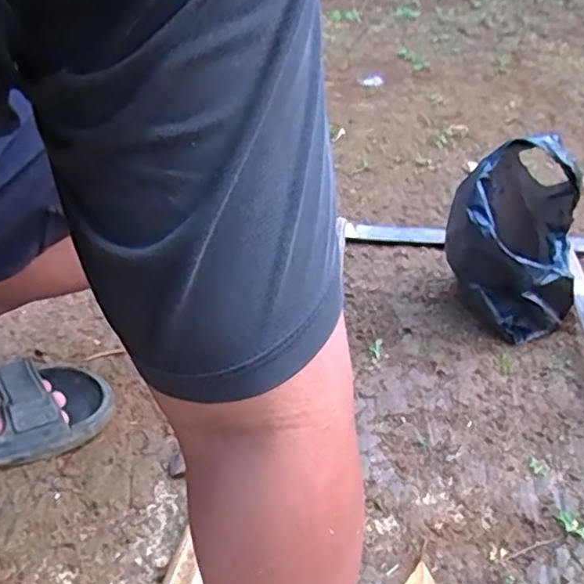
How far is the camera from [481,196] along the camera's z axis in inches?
27.40

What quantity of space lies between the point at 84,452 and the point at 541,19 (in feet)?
5.76

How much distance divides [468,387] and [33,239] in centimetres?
46.2

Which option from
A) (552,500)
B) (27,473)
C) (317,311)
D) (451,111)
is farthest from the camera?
(451,111)

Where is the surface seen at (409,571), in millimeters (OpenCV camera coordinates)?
(104, 249, 507)

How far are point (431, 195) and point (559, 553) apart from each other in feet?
2.22

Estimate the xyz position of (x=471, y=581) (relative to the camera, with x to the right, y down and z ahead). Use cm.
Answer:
(15.8, 25.5, 49.3)

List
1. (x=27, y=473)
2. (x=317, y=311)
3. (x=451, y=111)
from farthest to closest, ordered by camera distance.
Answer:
(x=451, y=111), (x=27, y=473), (x=317, y=311)

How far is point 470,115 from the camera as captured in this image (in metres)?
1.33

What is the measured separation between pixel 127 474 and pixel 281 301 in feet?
1.47

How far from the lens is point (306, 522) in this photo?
0.834ft

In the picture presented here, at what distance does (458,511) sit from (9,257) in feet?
1.45

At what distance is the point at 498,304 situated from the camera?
0.73 m

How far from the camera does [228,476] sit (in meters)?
0.26

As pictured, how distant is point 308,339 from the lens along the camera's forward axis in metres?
0.24

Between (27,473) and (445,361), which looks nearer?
(27,473)

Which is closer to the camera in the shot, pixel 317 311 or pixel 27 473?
pixel 317 311

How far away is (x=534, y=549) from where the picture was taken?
0.51 m

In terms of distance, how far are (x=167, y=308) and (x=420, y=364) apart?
0.54 metres

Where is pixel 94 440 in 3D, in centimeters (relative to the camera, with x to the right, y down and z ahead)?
(-20.5, 15.7, 64.4)

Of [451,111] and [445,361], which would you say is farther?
[451,111]

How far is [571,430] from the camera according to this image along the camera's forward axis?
629 millimetres

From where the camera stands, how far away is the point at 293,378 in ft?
0.79
